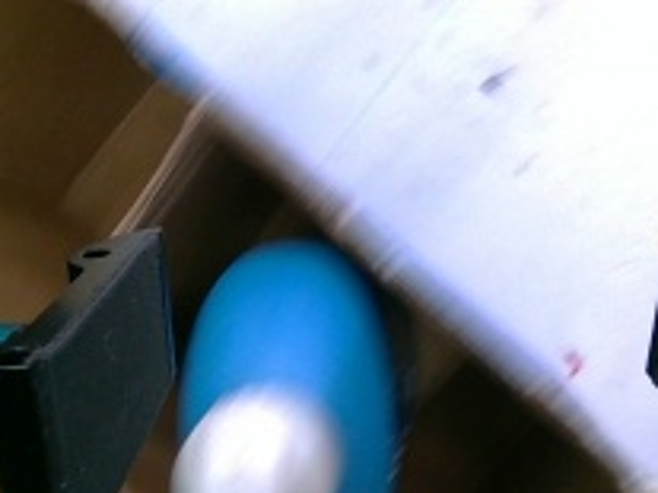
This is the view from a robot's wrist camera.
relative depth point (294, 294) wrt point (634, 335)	-0.139 metres
